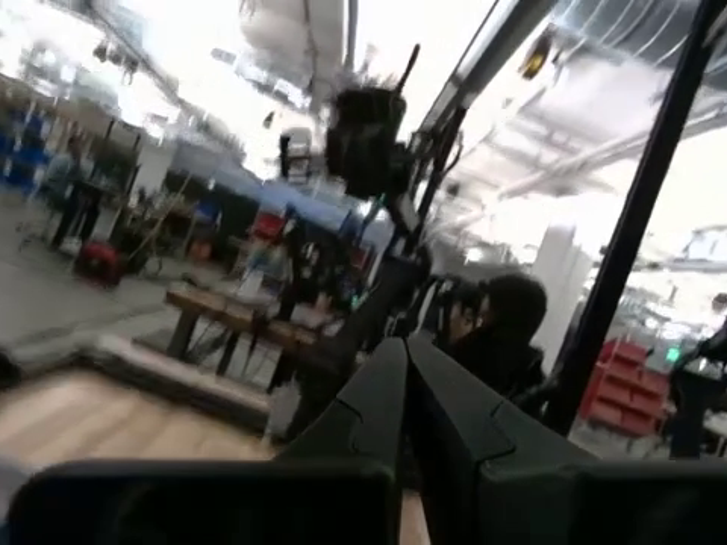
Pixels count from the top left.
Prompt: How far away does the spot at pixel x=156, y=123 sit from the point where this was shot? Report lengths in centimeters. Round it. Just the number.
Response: 542

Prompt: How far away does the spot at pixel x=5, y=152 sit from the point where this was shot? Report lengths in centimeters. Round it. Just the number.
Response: 517

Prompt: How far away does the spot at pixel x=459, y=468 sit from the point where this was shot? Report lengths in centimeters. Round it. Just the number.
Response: 7

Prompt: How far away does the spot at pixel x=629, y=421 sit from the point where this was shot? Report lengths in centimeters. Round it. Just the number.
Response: 482

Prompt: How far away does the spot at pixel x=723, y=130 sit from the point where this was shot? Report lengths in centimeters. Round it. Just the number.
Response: 341

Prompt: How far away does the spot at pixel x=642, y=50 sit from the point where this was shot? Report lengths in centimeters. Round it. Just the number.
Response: 258

